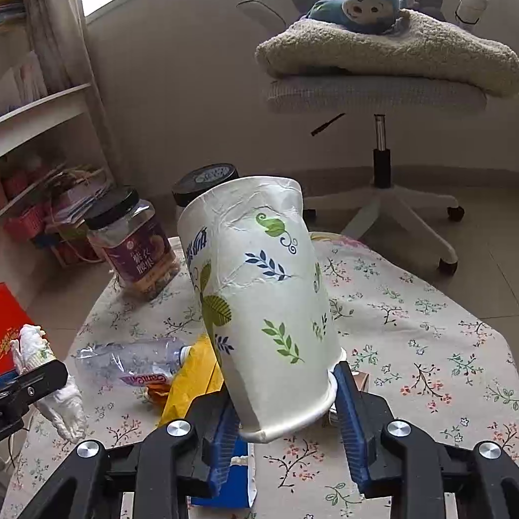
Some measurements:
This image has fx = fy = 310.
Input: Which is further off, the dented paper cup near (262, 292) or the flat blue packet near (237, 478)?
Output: the flat blue packet
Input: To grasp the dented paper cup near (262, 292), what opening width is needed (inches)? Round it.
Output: 2 inches
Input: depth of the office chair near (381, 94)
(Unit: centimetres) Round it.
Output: 46 centimetres
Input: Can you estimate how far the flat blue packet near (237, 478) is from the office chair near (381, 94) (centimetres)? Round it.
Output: 62 centimetres
